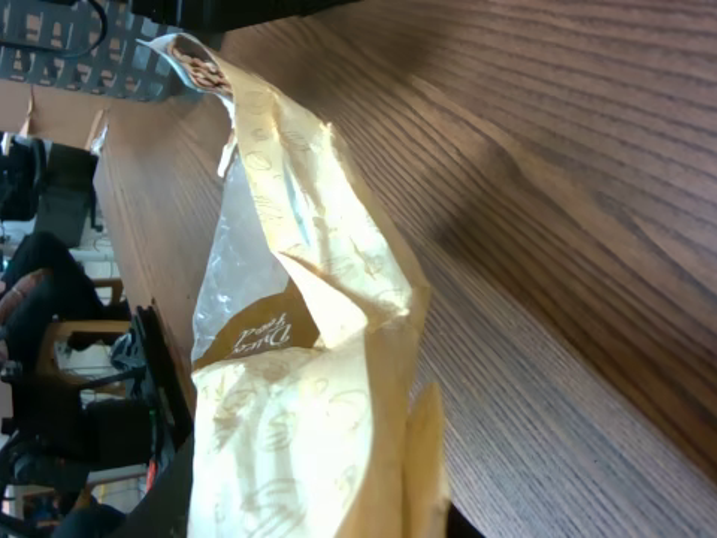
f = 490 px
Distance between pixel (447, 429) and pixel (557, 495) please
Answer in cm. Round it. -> That's roughly 6 cm.
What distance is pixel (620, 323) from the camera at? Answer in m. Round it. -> Maybe 0.20 m.
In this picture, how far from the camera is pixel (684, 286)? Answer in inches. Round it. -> Depth: 7 in.
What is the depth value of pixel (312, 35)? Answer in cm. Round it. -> 37 cm or so.
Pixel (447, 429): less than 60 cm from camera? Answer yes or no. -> yes
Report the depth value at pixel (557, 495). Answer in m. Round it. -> 0.21 m.
